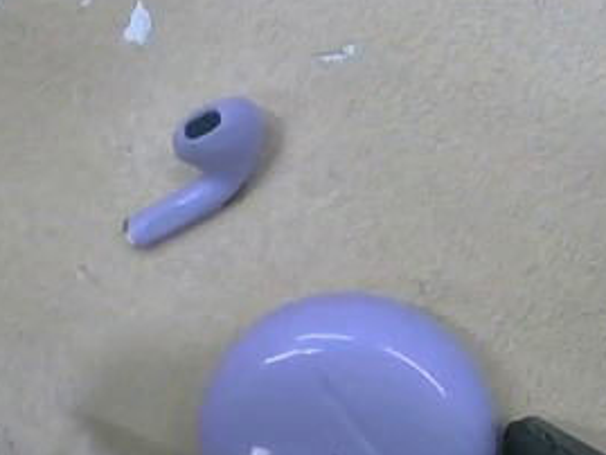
### Where along the depth axis is point <345, 185>, counting from the camera? A rough figure will do.
0.16 m

### Less than 0.23 m from the camera: is that where point <165, 25> is? Write 1 for yes and 0 for no.
1

### From the camera, how far is point <116, 361>? A rough figure will do.
0.16 m

### Depth to point <480, 192>, please. A rough figure will do.
0.15 m

### How far from the camera would you say point <206, 341> is? A rough figure will do.
0.16 m

